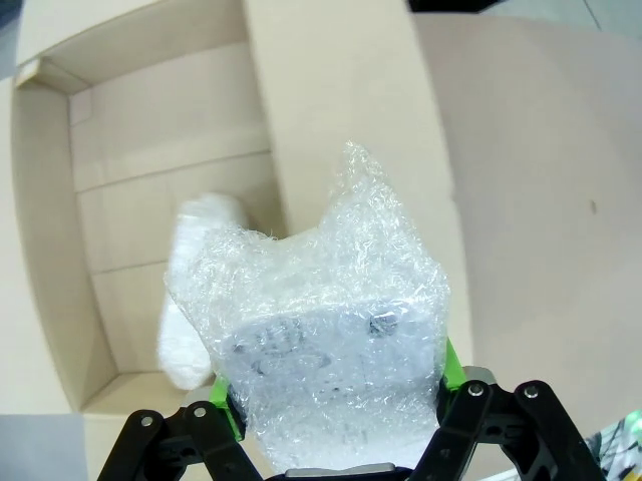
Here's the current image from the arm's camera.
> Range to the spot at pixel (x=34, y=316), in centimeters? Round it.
26 centimeters
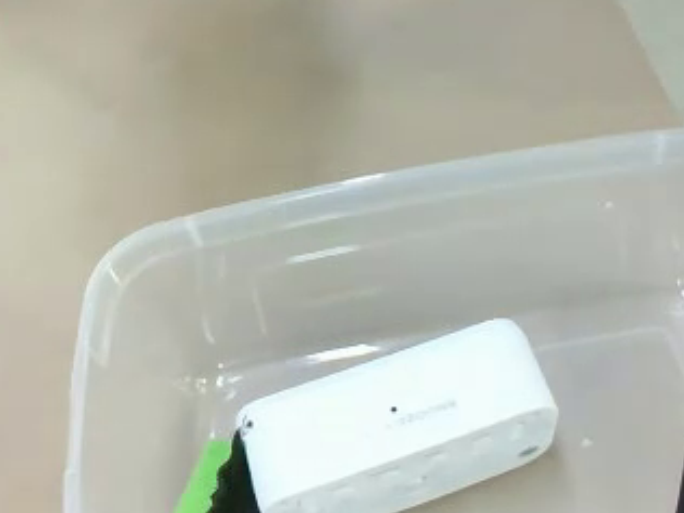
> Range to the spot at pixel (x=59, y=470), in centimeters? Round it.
41 centimeters
